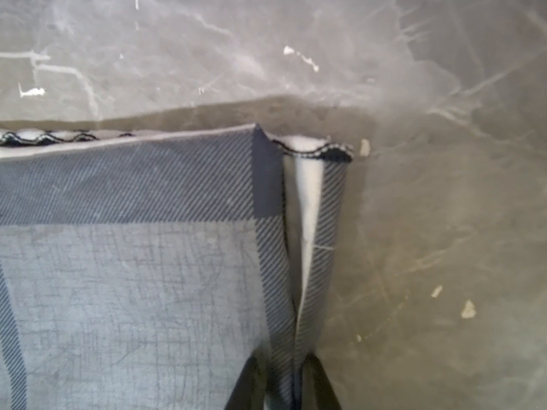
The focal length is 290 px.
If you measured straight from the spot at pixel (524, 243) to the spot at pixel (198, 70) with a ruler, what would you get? 0.107 metres.
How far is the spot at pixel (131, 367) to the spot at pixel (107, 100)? 0.091 metres.
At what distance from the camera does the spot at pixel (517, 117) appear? 0.075 metres.
